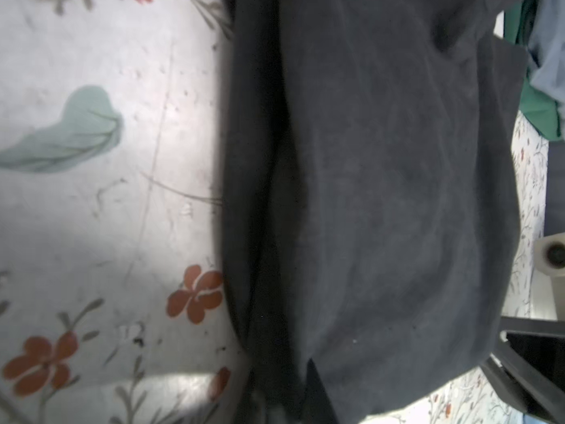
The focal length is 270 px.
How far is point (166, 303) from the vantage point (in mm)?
77

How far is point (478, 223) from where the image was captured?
17.2 cm

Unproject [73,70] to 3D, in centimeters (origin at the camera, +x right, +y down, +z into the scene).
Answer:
(-4.8, -3.0, 6.3)

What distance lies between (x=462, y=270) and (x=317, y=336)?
10.7 cm

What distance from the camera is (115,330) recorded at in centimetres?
6.9

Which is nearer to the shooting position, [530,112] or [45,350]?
[45,350]

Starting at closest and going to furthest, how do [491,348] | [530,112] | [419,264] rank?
1. [419,264]
2. [491,348]
3. [530,112]

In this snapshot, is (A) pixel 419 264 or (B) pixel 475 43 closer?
(A) pixel 419 264

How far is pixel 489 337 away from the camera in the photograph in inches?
7.05

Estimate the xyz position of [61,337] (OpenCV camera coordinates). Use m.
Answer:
(-0.051, 0.027, 0.062)

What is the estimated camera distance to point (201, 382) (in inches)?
3.31

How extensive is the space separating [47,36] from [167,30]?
2.7 cm

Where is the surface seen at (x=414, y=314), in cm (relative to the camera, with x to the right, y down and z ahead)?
(6.0, 4.4, 12.4)

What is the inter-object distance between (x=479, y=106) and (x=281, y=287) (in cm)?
16.9

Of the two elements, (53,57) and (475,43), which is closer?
(53,57)

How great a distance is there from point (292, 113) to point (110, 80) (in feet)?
0.16

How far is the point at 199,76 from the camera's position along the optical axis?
8.1 centimetres

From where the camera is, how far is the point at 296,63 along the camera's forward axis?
85 millimetres

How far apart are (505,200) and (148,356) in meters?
0.21

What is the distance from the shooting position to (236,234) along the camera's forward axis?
0.09 meters

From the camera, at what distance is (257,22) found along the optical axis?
0.09 metres

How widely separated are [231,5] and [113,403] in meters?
0.11

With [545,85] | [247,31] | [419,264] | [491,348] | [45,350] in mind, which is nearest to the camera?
[45,350]
